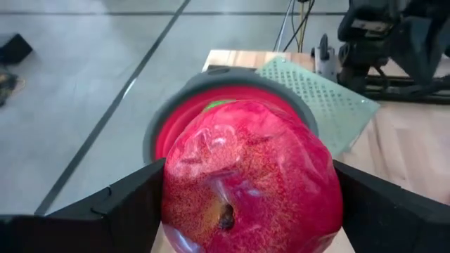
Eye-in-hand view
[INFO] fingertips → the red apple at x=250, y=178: 3cm
